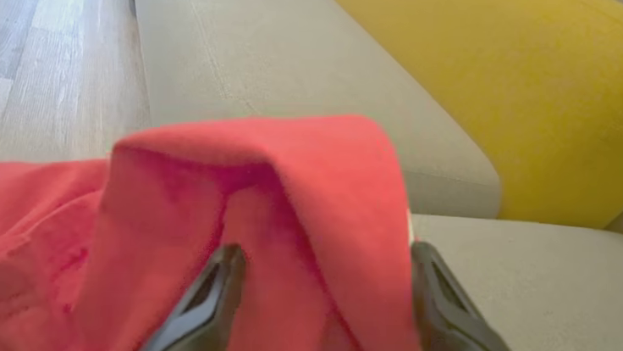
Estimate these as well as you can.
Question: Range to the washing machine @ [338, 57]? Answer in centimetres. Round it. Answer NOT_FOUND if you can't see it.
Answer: NOT_FOUND

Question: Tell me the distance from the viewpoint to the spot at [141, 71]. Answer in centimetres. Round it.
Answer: Roughly 122 centimetres.

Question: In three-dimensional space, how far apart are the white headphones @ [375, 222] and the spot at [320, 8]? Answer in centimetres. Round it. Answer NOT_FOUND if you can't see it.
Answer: NOT_FOUND

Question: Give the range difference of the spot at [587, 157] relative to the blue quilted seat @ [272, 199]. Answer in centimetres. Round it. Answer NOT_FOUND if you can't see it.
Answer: NOT_FOUND

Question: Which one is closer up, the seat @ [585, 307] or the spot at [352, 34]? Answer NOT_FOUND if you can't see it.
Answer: The seat @ [585, 307] is closer to the camera.

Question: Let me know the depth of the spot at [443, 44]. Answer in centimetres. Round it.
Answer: Somewhere near 99 centimetres.

